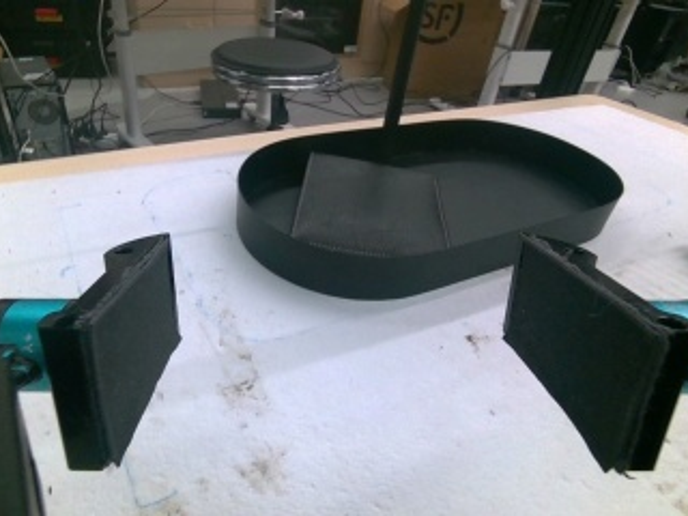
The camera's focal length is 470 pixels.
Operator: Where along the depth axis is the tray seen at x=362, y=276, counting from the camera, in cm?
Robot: 24.9 cm
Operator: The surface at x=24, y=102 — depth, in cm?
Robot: 127.1 cm
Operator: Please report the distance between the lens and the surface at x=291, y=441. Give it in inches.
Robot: 7.3 in
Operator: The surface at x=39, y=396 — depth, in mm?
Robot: 182 mm
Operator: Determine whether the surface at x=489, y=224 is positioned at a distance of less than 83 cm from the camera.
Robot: Yes
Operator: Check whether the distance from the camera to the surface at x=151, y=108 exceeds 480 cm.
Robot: No
